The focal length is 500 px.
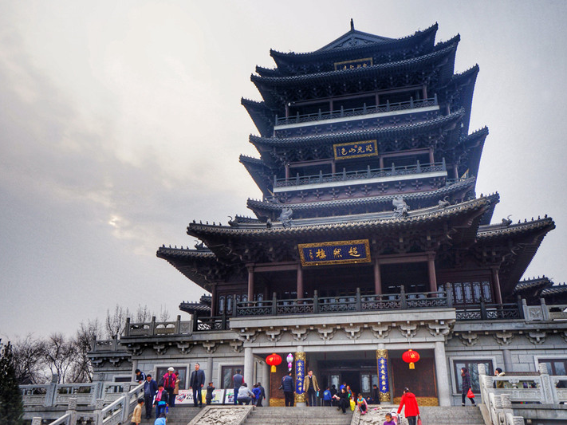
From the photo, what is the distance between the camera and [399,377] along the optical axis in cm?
2264

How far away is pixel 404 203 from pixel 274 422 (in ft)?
42.8

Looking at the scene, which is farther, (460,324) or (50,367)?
(50,367)

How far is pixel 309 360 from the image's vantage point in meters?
22.7

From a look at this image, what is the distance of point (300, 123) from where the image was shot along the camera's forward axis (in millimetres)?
32253

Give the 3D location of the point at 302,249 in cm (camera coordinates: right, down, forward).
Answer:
(89, 170, 2328)

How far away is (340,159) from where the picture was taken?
3106 cm

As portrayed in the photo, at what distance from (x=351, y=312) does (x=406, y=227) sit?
4473 millimetres

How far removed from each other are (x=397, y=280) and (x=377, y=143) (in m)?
9.58

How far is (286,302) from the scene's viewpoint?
24.9 meters

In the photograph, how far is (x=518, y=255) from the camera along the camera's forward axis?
968 inches

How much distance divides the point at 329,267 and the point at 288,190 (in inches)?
273

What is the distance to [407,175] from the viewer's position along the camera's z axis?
2849 cm

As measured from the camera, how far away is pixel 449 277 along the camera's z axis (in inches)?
968

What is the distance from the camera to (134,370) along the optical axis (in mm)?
24764

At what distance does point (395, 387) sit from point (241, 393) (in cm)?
784

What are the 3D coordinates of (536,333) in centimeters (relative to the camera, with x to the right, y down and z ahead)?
(1068, 512, 2121)

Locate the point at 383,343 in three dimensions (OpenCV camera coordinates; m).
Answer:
(4.07, 5.29, 20.31)

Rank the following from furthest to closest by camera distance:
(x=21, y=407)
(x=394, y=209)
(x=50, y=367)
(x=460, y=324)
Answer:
(x=50, y=367) → (x=394, y=209) → (x=460, y=324) → (x=21, y=407)

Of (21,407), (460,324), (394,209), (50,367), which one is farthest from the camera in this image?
(50,367)

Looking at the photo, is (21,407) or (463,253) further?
(463,253)

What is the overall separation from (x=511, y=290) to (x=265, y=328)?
15.6m

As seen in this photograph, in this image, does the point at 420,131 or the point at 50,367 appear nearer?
the point at 420,131
